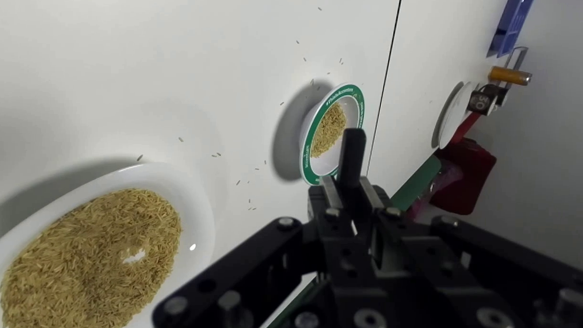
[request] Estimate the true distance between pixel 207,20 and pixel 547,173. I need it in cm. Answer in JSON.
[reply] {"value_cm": 213.0}
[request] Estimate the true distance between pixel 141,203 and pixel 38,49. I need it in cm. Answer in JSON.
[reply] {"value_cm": 15.2}
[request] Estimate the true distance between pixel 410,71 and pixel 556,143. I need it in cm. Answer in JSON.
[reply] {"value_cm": 149.2}
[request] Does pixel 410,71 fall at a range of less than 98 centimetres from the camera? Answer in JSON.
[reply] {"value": true}
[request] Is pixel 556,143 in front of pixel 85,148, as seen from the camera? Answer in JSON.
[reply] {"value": false}
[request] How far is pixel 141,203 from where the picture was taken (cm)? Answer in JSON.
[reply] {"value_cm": 31.1}
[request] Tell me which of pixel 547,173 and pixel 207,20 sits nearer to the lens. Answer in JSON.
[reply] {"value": "pixel 207,20"}
